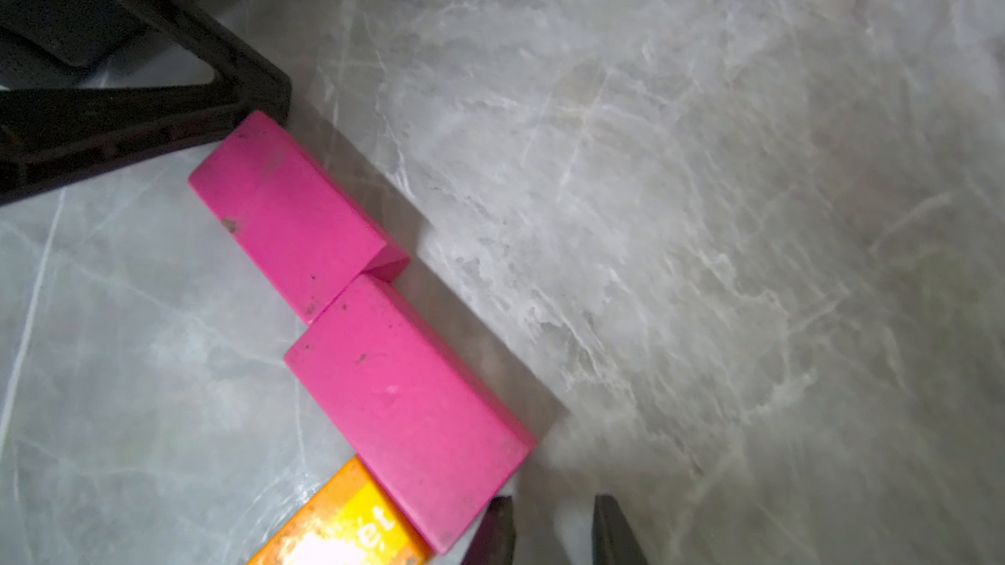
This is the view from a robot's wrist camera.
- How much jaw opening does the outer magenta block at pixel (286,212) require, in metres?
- approximately 0.029 metres
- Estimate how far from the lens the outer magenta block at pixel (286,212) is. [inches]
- approximately 4.3 inches
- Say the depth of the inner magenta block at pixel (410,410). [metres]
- approximately 0.094 metres
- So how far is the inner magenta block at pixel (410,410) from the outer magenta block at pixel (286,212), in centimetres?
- approximately 6.2 centimetres
